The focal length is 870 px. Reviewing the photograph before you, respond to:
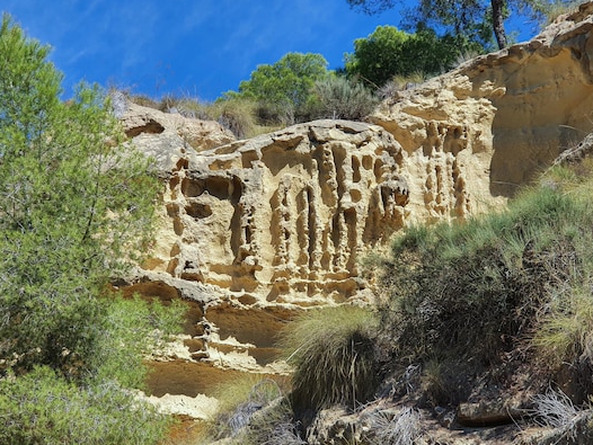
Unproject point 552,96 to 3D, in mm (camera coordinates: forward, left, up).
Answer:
(13431, -3952, 1946)

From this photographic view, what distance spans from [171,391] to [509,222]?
5.14m

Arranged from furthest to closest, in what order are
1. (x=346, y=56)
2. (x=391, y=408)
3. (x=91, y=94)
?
1. (x=346, y=56)
2. (x=91, y=94)
3. (x=391, y=408)

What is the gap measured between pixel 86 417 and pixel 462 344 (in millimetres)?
3578

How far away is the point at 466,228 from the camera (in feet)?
30.2

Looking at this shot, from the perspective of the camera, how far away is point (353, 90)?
56.3ft

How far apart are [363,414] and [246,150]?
5.82m

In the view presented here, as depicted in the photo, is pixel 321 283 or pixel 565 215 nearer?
pixel 565 215

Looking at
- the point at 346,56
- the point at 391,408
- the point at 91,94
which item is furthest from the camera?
the point at 346,56

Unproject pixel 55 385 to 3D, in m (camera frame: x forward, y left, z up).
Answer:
(8.10, 2.24, -1.52)

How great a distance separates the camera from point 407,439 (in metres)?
7.59

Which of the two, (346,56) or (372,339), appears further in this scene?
(346,56)

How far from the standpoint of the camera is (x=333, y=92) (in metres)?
16.9

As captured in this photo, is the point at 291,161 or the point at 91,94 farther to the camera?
the point at 291,161

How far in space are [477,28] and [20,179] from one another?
1344 centimetres

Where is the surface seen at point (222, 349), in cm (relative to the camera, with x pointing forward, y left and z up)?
(1171, 99, -171)

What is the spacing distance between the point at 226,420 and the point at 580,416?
185 inches

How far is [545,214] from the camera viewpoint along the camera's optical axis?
8527 mm

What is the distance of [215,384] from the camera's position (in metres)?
11.5

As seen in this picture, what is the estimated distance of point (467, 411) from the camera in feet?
24.6

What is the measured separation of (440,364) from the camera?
8124mm

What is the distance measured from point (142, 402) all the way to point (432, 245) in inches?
136

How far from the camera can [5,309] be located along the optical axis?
27.7 feet
